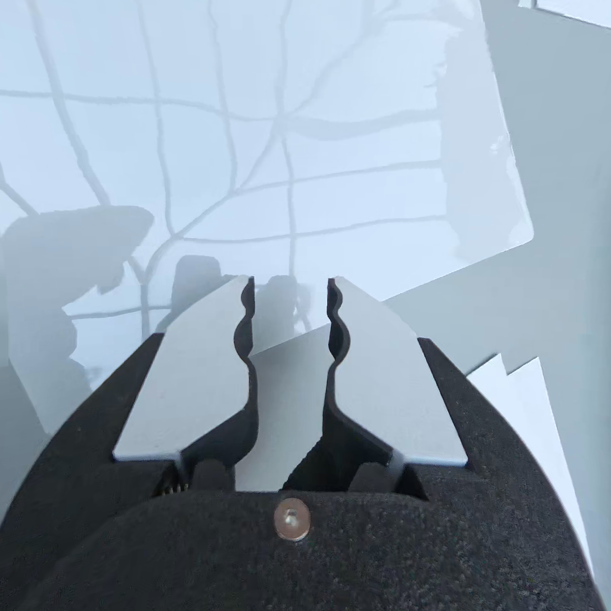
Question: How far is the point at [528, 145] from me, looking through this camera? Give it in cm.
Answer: 21.9 cm

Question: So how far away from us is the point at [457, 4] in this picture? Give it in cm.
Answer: 19.3 cm

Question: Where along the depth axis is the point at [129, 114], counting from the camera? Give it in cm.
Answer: 14.1 cm

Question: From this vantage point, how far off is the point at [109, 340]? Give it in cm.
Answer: 14.5 cm

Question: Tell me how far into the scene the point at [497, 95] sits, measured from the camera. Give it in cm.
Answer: 20.8 cm

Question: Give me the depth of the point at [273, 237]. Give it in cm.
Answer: 16.7 cm

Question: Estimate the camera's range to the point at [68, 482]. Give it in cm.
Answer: 5.6 cm

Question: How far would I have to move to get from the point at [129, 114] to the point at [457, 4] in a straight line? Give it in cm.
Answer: 20.6 cm

